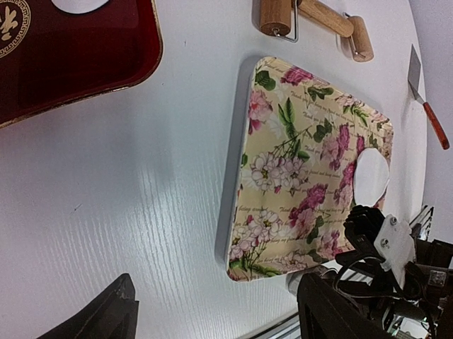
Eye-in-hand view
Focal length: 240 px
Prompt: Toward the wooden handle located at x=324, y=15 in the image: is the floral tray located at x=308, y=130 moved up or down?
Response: Up.

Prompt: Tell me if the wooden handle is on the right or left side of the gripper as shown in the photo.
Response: Right.

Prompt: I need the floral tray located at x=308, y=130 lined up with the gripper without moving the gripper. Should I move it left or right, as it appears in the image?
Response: Left.

